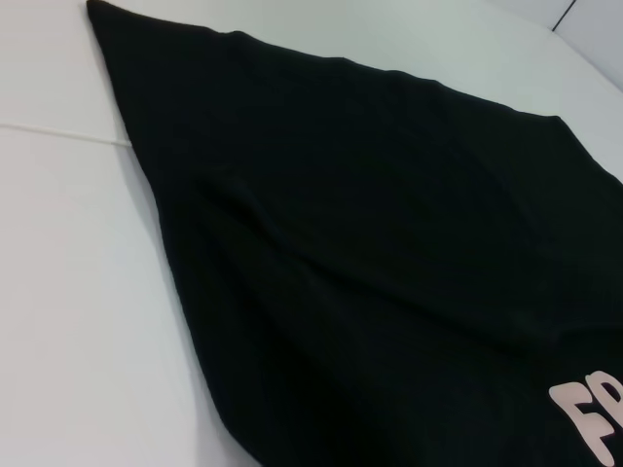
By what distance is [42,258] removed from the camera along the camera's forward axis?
0.780 ft

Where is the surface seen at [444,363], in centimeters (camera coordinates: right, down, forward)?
(6.7, 6.1, 28.7)

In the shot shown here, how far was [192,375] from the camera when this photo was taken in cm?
22.9

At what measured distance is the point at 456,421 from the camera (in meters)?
0.26

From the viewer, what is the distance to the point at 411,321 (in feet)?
0.98

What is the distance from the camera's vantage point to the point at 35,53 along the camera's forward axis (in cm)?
33.5

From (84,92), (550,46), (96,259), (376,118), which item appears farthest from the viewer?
(550,46)

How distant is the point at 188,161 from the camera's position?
31.7cm

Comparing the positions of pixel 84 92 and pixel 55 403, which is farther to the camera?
pixel 84 92

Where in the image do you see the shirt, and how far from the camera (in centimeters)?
(370,215), 36.2 centimeters

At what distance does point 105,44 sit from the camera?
373 mm

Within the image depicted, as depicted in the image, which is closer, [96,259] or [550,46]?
[96,259]

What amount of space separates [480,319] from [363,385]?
107 millimetres

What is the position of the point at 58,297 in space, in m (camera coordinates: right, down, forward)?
(-0.094, 0.023, 0.228)

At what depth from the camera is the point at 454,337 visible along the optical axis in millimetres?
305

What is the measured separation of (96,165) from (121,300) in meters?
0.08

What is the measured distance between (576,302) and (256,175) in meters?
0.23

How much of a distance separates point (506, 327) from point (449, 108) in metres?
0.28
